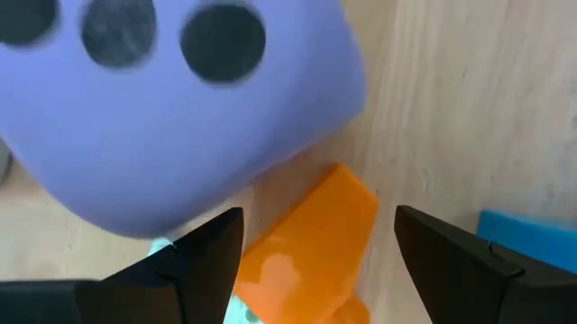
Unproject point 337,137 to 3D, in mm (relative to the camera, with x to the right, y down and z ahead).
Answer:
(21, -13, 134)

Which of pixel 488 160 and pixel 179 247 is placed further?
pixel 488 160

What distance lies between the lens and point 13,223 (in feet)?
0.49

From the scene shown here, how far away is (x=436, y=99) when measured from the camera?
0.13 metres

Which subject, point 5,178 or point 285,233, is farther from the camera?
point 5,178

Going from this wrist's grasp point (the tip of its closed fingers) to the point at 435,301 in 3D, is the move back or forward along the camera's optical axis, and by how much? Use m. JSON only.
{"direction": "back", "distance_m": 0.028}

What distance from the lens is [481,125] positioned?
128 mm

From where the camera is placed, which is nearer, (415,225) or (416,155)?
(415,225)

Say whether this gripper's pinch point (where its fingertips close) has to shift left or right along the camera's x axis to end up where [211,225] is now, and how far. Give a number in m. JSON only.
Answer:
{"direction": "left", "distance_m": 0.034}

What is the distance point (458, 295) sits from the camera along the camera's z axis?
0.07 m

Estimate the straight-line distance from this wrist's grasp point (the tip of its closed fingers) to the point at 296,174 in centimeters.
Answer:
3.1

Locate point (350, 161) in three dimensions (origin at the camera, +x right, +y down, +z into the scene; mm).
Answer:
(27, -2, 134)

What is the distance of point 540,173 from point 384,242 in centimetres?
7.4

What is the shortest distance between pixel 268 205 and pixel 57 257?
114mm

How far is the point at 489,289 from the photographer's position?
62 mm

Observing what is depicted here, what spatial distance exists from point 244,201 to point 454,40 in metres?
0.12

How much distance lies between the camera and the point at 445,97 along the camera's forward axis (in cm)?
12.9

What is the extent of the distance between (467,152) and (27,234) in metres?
0.22

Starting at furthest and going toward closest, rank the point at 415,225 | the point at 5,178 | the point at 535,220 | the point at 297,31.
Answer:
the point at 5,178 → the point at 535,220 → the point at 415,225 → the point at 297,31

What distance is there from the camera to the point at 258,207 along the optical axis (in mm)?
138

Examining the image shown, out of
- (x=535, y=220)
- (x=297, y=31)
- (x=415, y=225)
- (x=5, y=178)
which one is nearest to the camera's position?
(x=297, y=31)

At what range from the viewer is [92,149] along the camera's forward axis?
2.29 inches

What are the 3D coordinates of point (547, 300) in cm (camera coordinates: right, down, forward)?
(4.4, 2.3, 4.9)

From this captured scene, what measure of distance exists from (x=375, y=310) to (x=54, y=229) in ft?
0.54

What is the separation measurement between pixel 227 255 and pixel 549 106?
5.75 inches

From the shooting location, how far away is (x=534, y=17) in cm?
12.4

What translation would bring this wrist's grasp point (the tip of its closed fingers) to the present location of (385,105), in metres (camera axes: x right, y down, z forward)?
(0.033, -0.046, 0.022)
